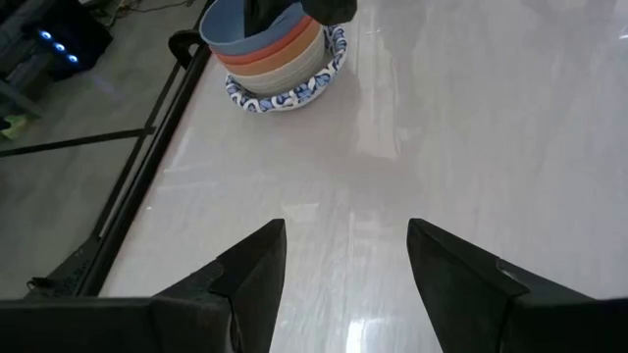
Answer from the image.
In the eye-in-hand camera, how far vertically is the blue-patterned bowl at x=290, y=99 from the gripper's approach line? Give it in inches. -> Up 0.3 in.
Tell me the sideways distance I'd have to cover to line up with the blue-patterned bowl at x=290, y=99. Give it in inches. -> Left 2.0 in.
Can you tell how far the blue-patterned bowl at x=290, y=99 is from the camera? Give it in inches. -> 18.2 in.
